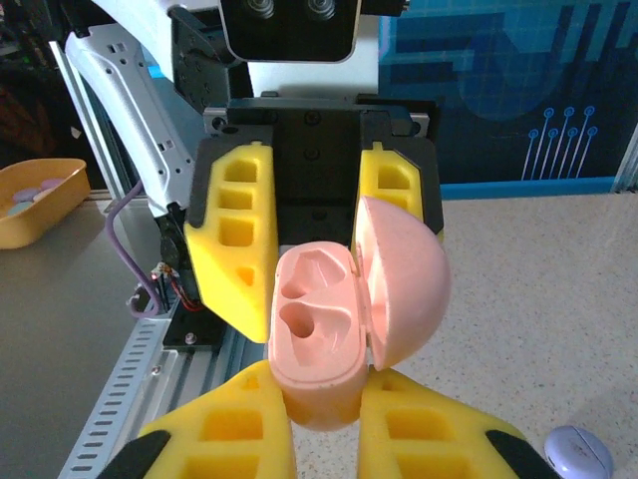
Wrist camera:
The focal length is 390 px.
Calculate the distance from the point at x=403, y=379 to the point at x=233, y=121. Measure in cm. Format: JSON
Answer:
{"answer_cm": 11.5}
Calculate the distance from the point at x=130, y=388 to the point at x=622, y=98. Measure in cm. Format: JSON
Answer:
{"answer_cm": 91.2}
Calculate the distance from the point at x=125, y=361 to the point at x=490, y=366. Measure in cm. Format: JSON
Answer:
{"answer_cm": 41.7}
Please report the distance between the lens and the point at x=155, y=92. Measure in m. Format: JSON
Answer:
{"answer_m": 0.399}
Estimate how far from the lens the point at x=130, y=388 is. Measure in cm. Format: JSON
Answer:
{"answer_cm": 42.3}
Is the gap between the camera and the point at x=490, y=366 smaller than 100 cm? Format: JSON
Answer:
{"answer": true}
